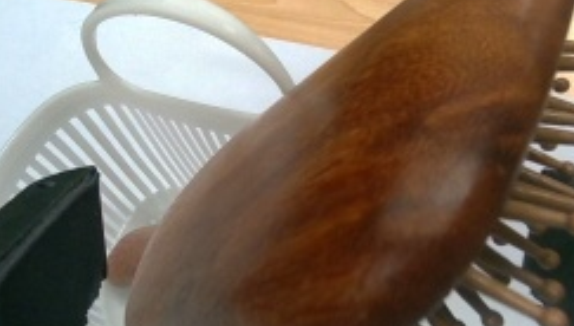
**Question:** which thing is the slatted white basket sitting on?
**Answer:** The basket is on a white sheet-like surface.

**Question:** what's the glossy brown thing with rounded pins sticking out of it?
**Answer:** It's a wooden hairbrush.

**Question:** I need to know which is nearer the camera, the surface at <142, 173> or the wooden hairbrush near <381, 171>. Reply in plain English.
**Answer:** The wooden hairbrush near <381, 171>, by the look of it.

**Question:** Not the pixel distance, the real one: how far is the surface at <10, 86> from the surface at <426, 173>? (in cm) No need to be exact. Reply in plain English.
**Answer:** Somewhere around 40 cm.

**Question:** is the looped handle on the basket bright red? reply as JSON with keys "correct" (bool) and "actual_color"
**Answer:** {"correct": false, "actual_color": "white"}

